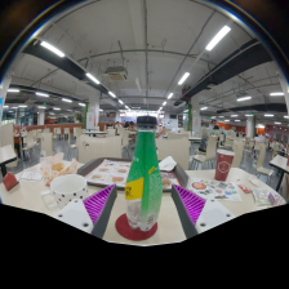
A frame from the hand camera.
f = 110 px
true distance the point at x=164, y=63 to the point at x=160, y=74: 0.9 metres.
true distance the point at x=134, y=61 to the point at x=173, y=65: 1.5 metres.
true distance the point at x=120, y=65 to the point at x=111, y=66: 0.4 metres.
closer: the point at x=132, y=58 or the point at x=160, y=74: The point at x=132, y=58.
